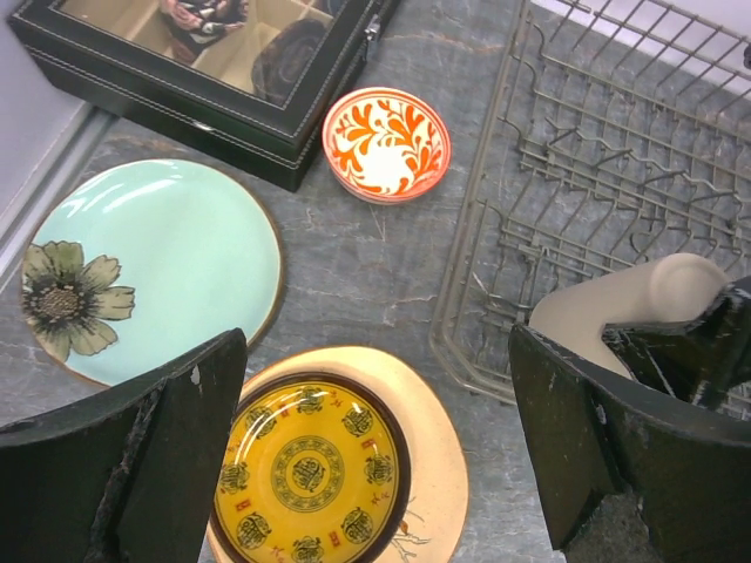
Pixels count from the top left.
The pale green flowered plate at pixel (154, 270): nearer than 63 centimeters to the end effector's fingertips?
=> Yes.
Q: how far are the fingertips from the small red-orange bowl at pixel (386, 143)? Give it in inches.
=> About 13.4 inches.
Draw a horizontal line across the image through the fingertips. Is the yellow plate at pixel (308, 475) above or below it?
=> The yellow plate at pixel (308, 475) appears below the fingertips in the image.
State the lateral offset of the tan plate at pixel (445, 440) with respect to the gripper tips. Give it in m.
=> That's 0.052 meters right.
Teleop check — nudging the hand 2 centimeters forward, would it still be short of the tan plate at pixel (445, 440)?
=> Yes.
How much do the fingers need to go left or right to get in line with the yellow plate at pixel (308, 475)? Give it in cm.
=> About 5.5 centimeters left, I think.
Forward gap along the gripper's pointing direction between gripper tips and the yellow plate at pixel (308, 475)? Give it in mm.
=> 29 millimeters in the pointing direction.
